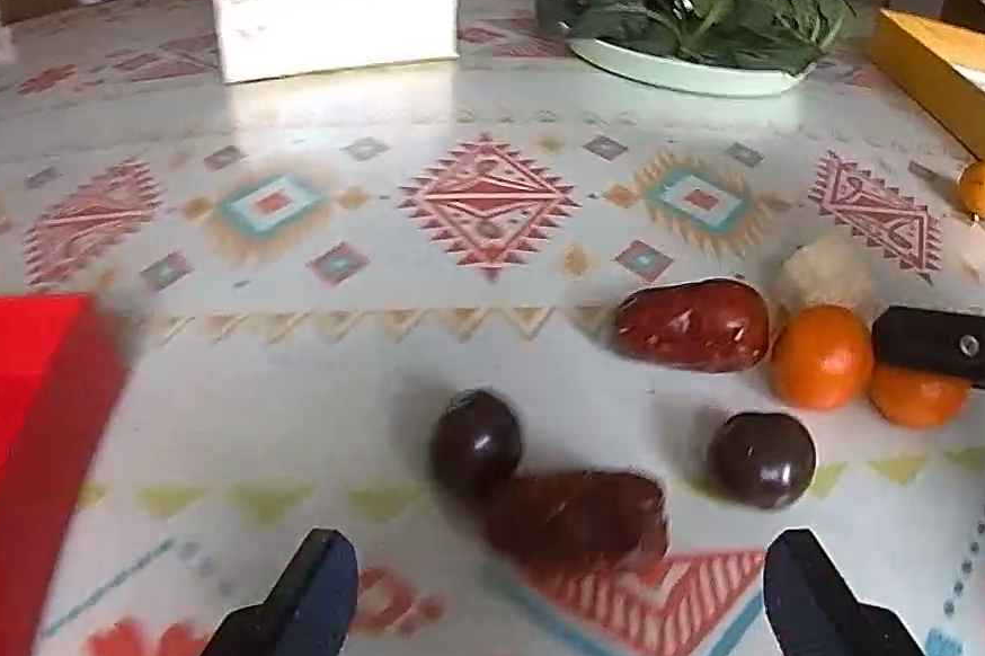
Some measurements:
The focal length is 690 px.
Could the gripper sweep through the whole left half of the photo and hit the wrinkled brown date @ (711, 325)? no
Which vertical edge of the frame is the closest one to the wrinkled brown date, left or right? right
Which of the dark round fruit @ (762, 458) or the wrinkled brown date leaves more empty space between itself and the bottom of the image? the wrinkled brown date
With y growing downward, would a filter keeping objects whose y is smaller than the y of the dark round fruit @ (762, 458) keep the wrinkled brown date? yes
